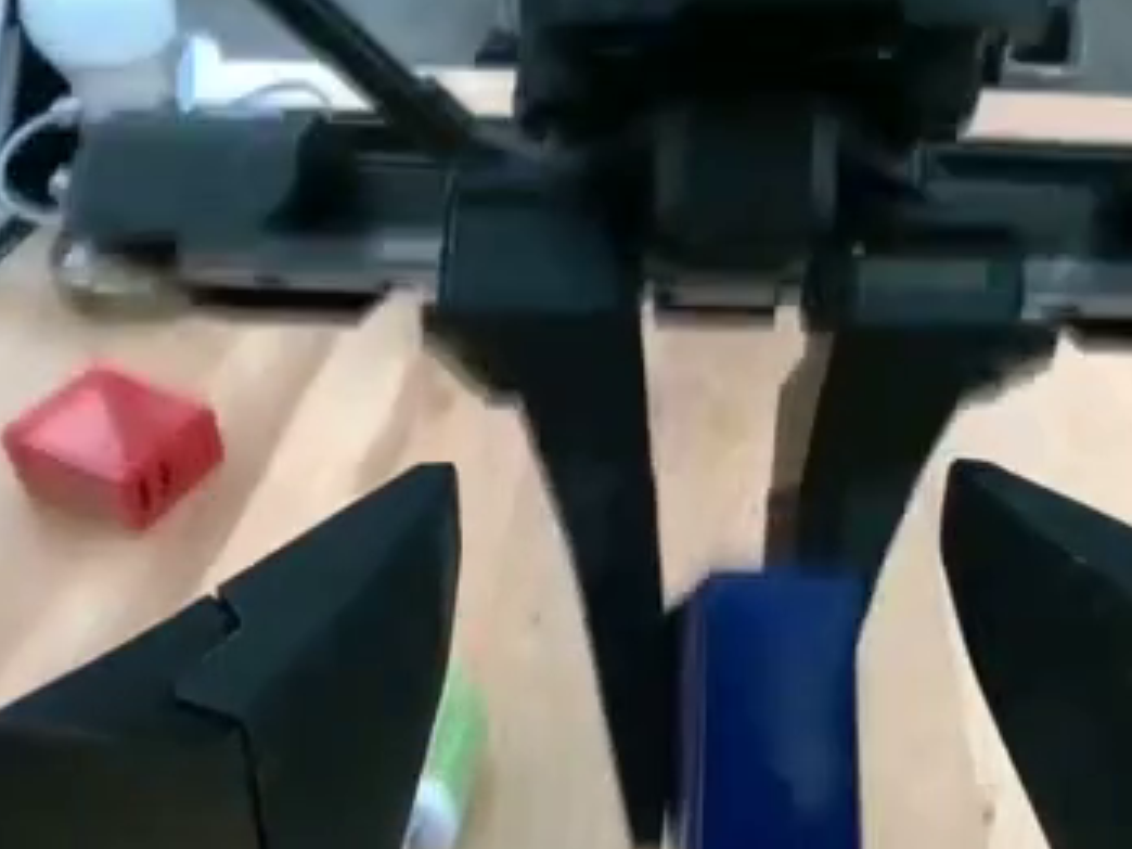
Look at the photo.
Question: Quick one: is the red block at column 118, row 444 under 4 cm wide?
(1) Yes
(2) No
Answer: (2) No

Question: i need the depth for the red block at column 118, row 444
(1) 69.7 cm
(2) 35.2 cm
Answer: (2) 35.2 cm

